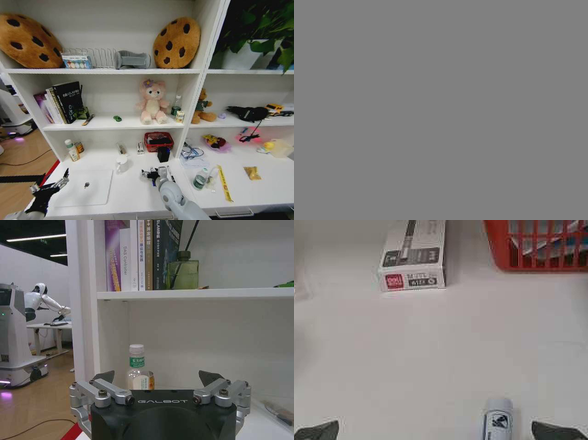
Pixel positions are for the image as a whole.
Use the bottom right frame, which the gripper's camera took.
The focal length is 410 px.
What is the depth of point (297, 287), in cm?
38.4
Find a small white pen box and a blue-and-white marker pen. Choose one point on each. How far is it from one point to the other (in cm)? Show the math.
Small white pen box: at (416, 245), depth ≈ 37.6 cm
Blue-and-white marker pen: at (496, 434), depth ≈ 22.2 cm
Gap in the image plane ≈ 14.4 cm
Depth gap = 37.6 - 22.2 = 15.4 cm
Total distance = √(gap in the image plane² + depth gap²) = √(14.4² + 15.4²) = 21.1 cm
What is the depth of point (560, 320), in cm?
30.6
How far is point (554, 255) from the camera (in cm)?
33.7
